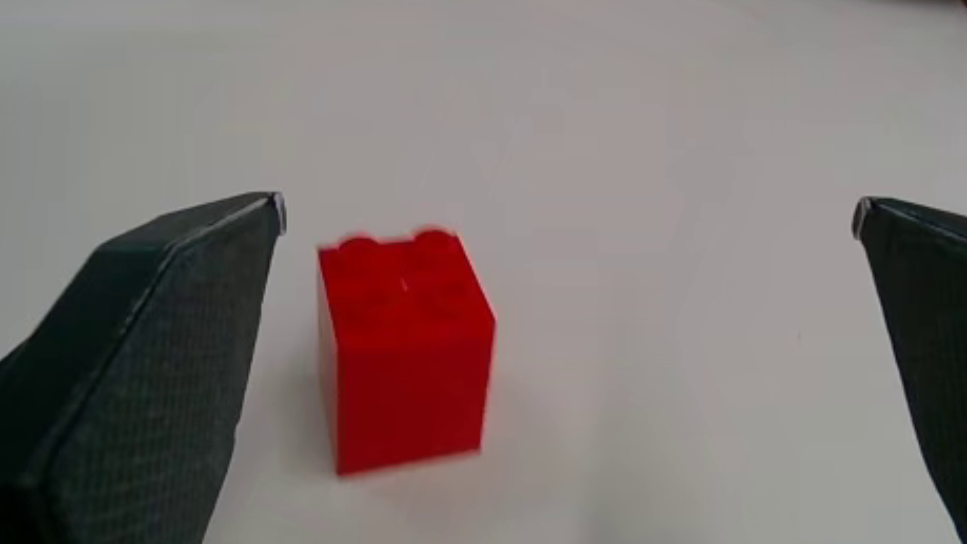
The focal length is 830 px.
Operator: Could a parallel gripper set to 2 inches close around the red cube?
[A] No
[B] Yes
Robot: B
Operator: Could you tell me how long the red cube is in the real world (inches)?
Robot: 2 inches.
